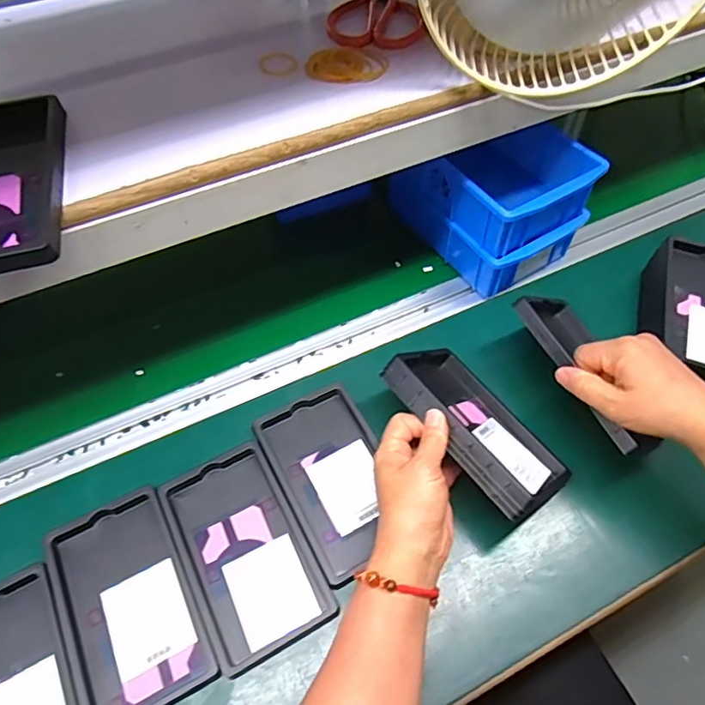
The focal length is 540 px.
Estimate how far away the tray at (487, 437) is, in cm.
46.4
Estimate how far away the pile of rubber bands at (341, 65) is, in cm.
42.6
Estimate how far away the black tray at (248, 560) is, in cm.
44.2
